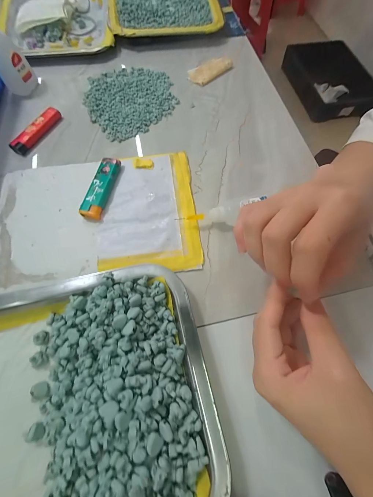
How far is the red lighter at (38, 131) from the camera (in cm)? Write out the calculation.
Edges: (14, 152), (58, 110)
Physical span ~ 7.9 cm
Span in pixels = sqrt((58 - 14)**2 + (152 - 110)**2) = 61 px
Focal length ~ 220 px
Depth = focal length * physical span / span in pixels = 220 * 7.9 / 61 = 28.5 cm
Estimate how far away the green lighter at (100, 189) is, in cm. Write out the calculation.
Edges: (114, 158), (87, 219)
Physical span ~ 7.5 cm
Span in pixels = sqrt((114 - 87)**2 + (219 - 158)**2) = 67 px
Depth = focal length * physical span / span in pixels = 220 * 7.5 / 67 = 24.6 cm
